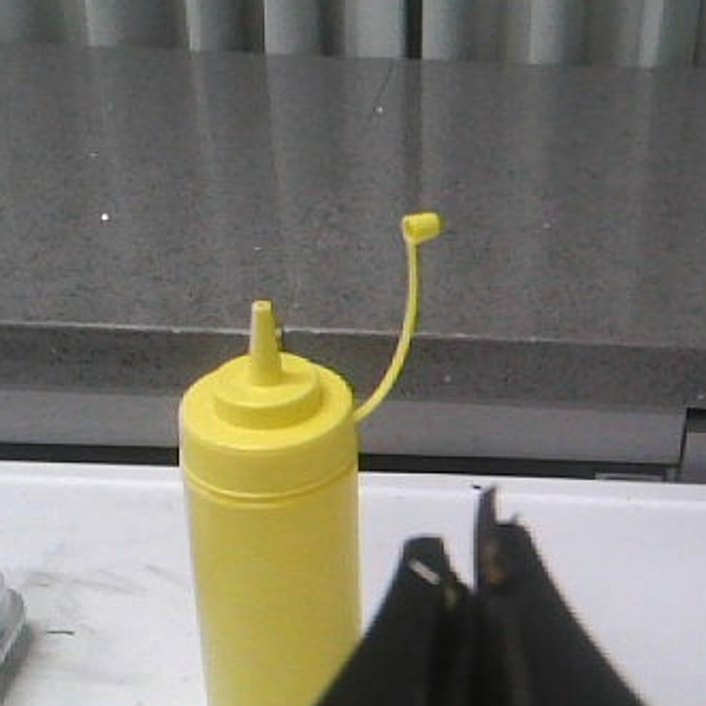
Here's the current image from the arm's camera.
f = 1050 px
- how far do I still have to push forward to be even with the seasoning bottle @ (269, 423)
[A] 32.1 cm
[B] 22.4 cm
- [B]
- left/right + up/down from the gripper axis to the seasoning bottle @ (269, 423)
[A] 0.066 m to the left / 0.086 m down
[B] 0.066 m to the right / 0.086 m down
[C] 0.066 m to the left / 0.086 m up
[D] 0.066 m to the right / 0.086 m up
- [A]
